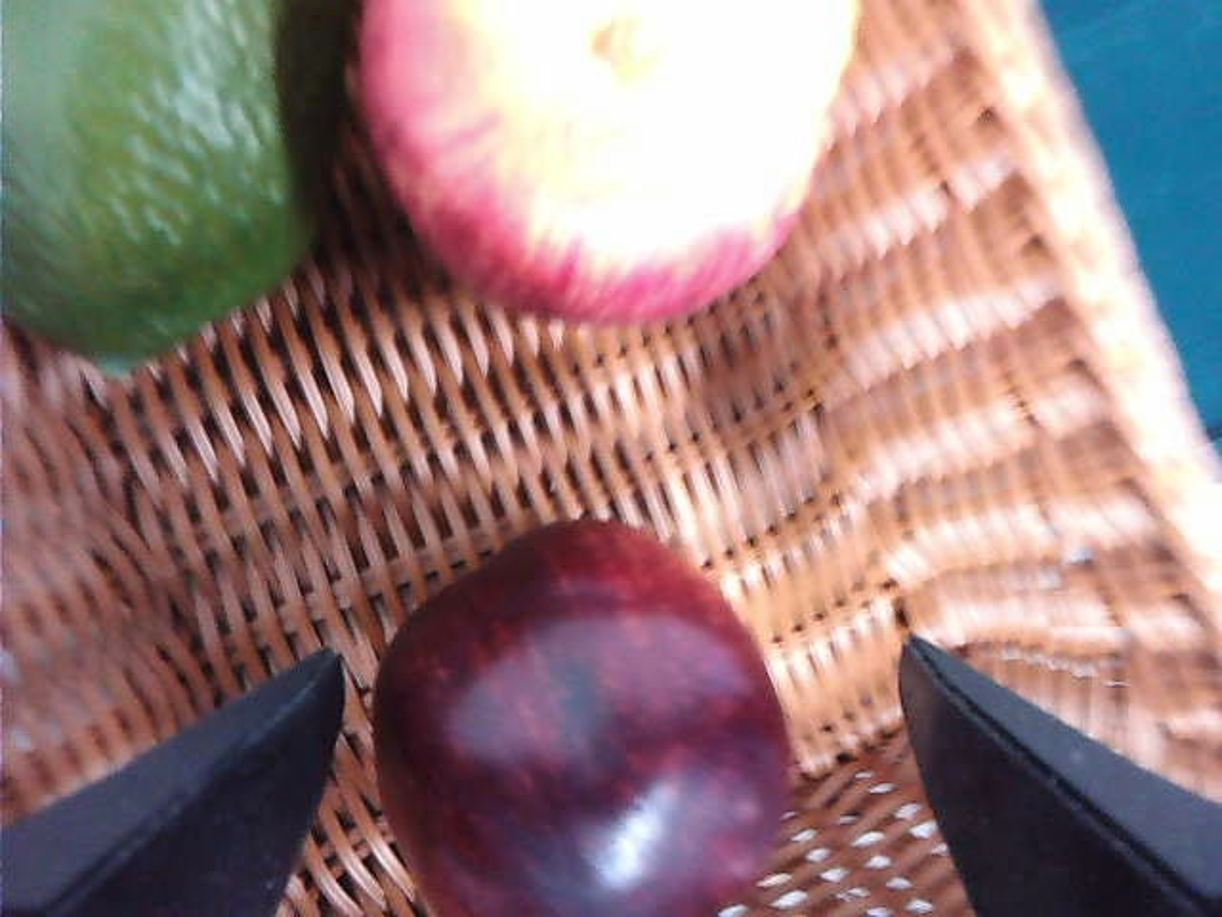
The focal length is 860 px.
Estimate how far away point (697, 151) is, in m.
0.111
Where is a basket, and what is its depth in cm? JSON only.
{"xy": [955, 480], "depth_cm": 16.2}
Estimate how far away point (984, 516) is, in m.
0.160
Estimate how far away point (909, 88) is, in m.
0.143
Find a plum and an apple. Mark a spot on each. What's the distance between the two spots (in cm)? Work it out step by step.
Plum: at (585, 725), depth ≈ 10.9 cm
Apple: at (604, 146), depth ≈ 10.9 cm
Offset across the image ≈ 7.3 cm
Depth offset = 10.9 − 10.9 = 0.0 cm
Total distance = √(offset across the image² + depth offset²) = √(7.3² + 0.0²) = 7.3 cm
